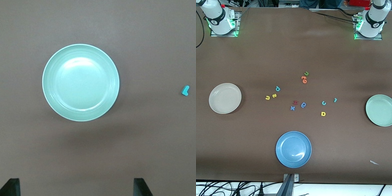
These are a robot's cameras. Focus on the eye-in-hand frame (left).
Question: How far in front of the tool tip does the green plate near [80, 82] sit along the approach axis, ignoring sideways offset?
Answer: It's 35cm.

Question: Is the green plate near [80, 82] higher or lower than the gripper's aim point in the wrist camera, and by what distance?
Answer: Offset is 10cm up.

